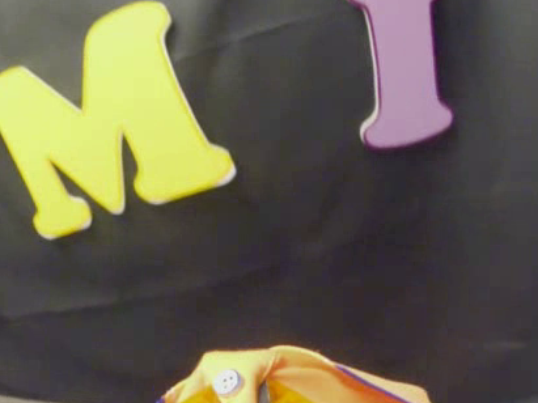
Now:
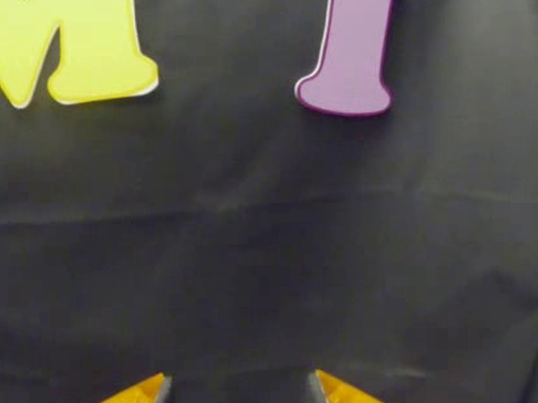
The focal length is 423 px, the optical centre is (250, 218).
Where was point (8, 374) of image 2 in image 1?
out of view
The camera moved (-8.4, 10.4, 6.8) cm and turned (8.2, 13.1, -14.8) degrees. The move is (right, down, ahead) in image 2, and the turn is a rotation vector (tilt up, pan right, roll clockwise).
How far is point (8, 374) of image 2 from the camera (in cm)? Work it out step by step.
Match in image 1: out of view, so can't triangulate
Depth ≈ 57.1 cm
